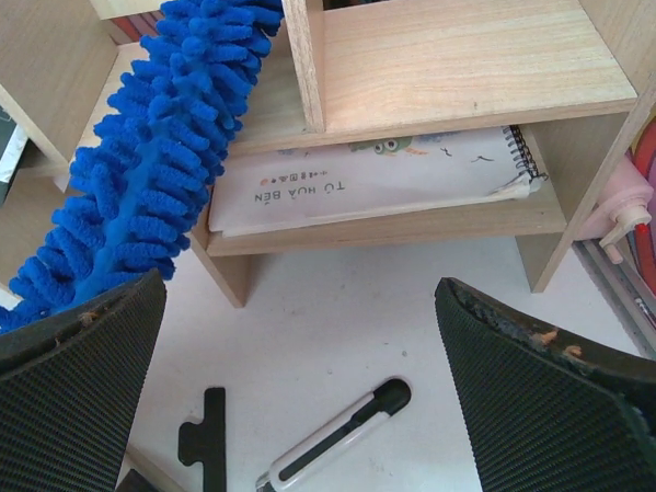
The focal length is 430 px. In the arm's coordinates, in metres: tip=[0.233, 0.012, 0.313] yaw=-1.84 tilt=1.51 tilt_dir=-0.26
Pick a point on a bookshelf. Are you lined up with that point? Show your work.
Bookshelf: at (548, 54)
Going straight down, the gripper lands at: (364, 448)
Offset right in the image: about 0.151 m
Offset up in the image: about 0.187 m
Image right, in the arm's axes = (cos(yaw), sin(yaw)) = (cos(-1.84), sin(-1.84)) = (-0.266, -0.964)
Image up, in the arm's axes = (-sin(yaw), cos(yaw)) = (0.964, -0.266)
Move = offset right * image right + offset up * image up = 0.151 * (-0.266, -0.964) + 0.187 * (0.964, -0.266) = (0.140, -0.195) m
New position = tip + move = (0.233, 0.012) + (0.140, -0.195) = (0.373, -0.183) m
Distance to move = sqrt(0.140^2 + (-0.195)^2) = 0.240 m
Lined up (within 0.02 m)? 0.240 >= 0.02, so no
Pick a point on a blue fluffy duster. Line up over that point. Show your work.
Blue fluffy duster: at (68, 275)
Going straight down, the gripper lands at: (364, 448)
Offset right in the image: about -0.108 m
Offset up in the image: about 0.023 m
Image right, in the arm's axes = (cos(yaw), sin(yaw)) = (cos(-1.84), sin(-1.84)) = (-0.266, -0.964)
Image up, in the arm's axes = (-sin(yaw), cos(yaw)) = (0.964, -0.266)
Move = offset right * image right + offset up * image up = -0.108 * (-0.266, -0.964) + 0.023 * (0.964, -0.266) = (0.051, 0.098) m
New position = tip + move = (0.233, 0.012) + (0.051, 0.098) = (0.284, 0.110) m
Distance to move = sqrt(0.051^2 + 0.098^2) = 0.110 m
Lined up before the move (within 0.02 m)? 0.110 >= 0.02, so no
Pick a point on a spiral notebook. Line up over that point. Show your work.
Spiral notebook: at (285, 190)
Going straight down, the gripper lands at: (364, 448)
Offset right in the image: about -0.049 m
Offset up in the image: about 0.197 m
Image right, in the arm's axes = (cos(yaw), sin(yaw)) = (cos(-1.84), sin(-1.84)) = (-0.266, -0.964)
Image up, in the arm's axes = (-sin(yaw), cos(yaw)) = (0.964, -0.266)
Move = offset right * image right + offset up * image up = -0.049 * (-0.266, -0.964) + 0.197 * (0.964, -0.266) = (0.203, -0.005) m
New position = tip + move = (0.233, 0.012) + (0.203, -0.005) = (0.436, 0.007) m
Distance to move = sqrt(0.203^2 + (-0.005)^2) = 0.203 m
Lined up before the move (within 0.02 m)? 0.203 >= 0.02, so no
